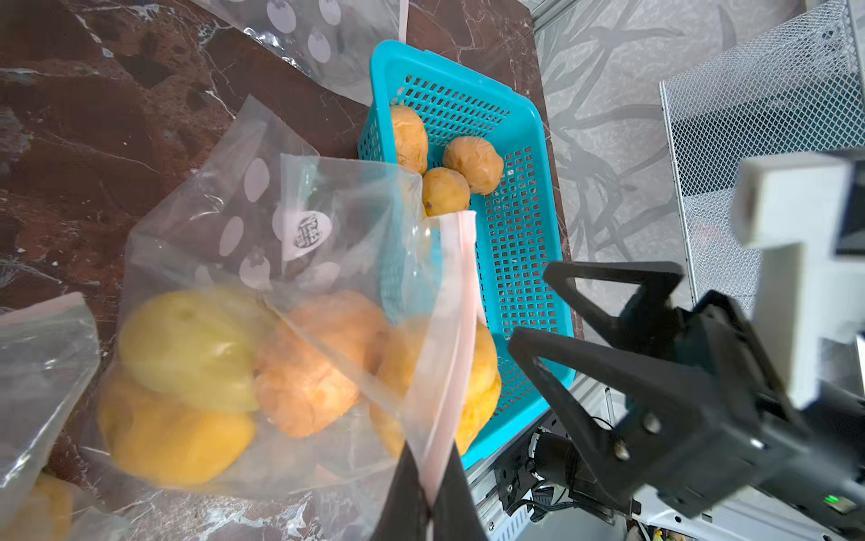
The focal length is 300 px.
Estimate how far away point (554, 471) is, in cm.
44.6
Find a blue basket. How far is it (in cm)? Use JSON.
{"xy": [461, 102], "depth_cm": 34.5}
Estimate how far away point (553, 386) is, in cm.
15.0
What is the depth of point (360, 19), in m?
0.35
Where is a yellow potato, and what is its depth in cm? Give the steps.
Position in the image: (473, 158)
Opposite edges: (452, 140), (498, 184)
Apparent size = √((498 − 452)² + (184 − 140)²) = 64 px
Real size ≈ 8.3 cm
Distance = focal length × real size ÷ apparent size = 300 × 8.3 ÷ 64 = 38.9 cm
